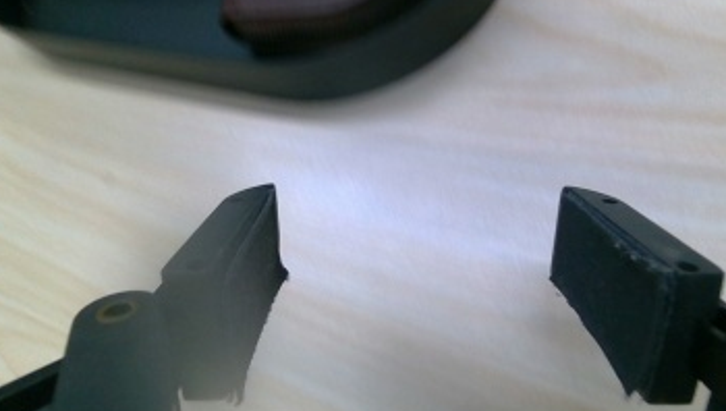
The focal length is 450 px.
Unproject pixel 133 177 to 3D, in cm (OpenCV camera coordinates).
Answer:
(-10.0, -1.3, 20.0)

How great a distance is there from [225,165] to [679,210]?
0.159 meters

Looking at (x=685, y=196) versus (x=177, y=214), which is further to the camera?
(x=177, y=214)

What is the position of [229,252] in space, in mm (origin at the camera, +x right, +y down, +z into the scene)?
(-22, 8, 76)

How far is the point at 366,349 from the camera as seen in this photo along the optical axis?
145 mm

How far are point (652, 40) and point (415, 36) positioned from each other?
77 millimetres

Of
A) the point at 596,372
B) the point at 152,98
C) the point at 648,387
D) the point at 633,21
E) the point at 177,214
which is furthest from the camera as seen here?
the point at 152,98

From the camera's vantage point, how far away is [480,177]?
0.148 m

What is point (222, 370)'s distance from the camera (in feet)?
0.243

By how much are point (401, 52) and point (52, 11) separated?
22.7 cm

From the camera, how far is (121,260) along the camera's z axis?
189 millimetres

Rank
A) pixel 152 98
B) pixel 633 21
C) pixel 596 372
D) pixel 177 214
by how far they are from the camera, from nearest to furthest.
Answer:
pixel 596 372 < pixel 633 21 < pixel 177 214 < pixel 152 98

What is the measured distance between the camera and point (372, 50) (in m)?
0.147

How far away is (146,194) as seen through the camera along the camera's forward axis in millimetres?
195

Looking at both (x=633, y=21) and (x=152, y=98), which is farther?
(x=152, y=98)

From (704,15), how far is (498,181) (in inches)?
3.31

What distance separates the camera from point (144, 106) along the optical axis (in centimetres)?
21.1

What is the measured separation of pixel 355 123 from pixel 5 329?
0.176 m

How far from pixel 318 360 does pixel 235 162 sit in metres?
0.084

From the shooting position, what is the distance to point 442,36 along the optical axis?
0.508 feet

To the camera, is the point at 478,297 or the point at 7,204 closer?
the point at 478,297

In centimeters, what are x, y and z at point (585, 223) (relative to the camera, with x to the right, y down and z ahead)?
(4.3, 0.3, 8.6)

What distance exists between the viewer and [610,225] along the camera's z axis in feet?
0.262
